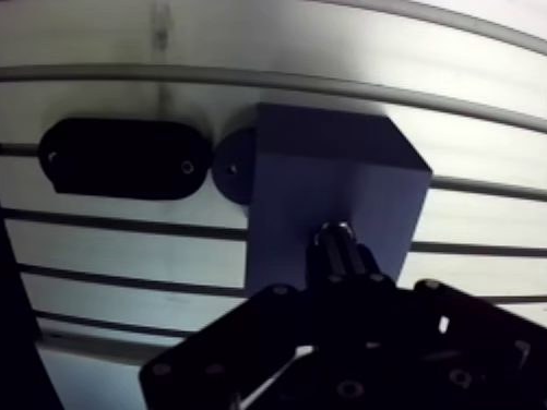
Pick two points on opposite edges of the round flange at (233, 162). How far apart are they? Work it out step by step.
Real size ≈ 4.0 cm
Edges: (231, 200), (235, 131)
Apparent size = √((235 - 231)² + (200 - 131)²) = 69 px
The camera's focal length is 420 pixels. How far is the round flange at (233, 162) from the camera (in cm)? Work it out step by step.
Depth = focal length × real size / apparent size = 420 × 4.0 / 69 = 24.3 cm
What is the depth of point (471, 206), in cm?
25.5
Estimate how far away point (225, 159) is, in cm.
23.1
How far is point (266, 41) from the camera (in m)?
0.20
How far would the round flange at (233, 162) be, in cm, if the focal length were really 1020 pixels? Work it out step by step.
Depth = focal length × real size / apparent size = 1020 × 4.0 / 69 = 59.1 cm
